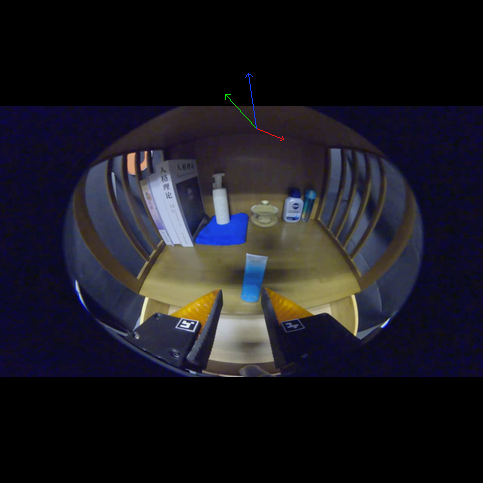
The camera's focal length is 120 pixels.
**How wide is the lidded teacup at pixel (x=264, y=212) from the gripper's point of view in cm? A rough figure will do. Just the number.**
7

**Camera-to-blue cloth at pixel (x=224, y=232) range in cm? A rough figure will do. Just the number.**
33

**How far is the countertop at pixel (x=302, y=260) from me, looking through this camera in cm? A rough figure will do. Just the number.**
26

